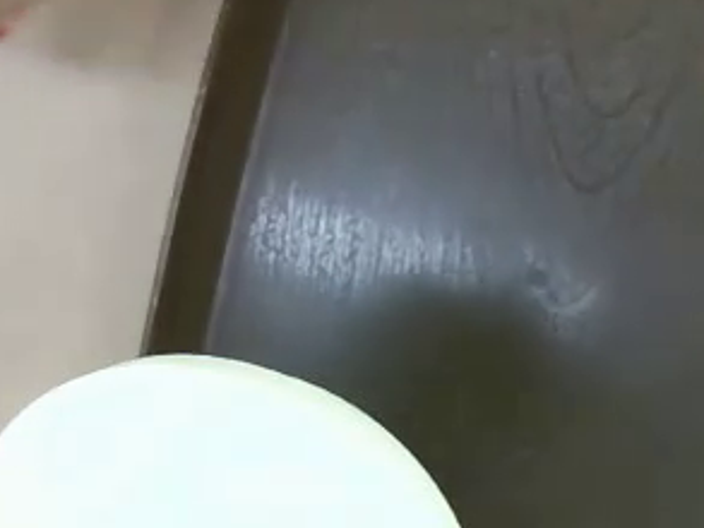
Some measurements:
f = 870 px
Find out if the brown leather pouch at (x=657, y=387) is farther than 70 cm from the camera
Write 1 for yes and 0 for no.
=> brown leather pouch not visible
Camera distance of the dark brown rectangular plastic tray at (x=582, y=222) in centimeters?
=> 33.7 cm
